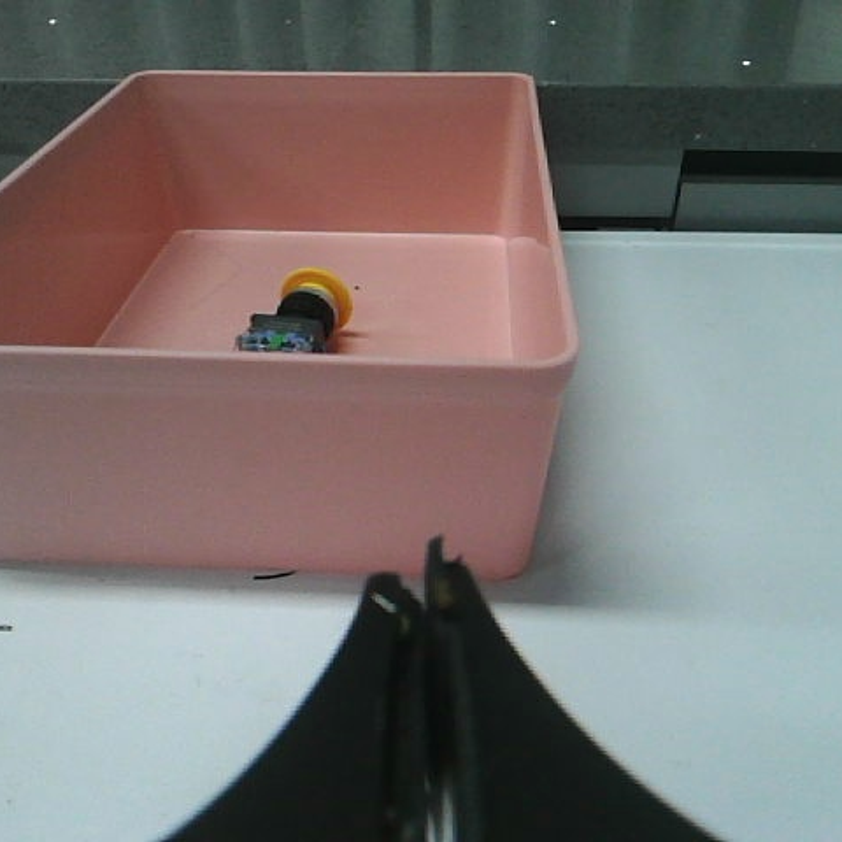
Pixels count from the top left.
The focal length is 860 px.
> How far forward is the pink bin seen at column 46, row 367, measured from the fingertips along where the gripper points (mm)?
153
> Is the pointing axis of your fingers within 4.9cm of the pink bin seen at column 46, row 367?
no
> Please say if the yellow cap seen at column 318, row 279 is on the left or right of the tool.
left
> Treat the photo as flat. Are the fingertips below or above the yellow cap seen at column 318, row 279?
below
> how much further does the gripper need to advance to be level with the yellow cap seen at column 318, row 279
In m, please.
0.335
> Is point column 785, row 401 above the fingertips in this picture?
yes
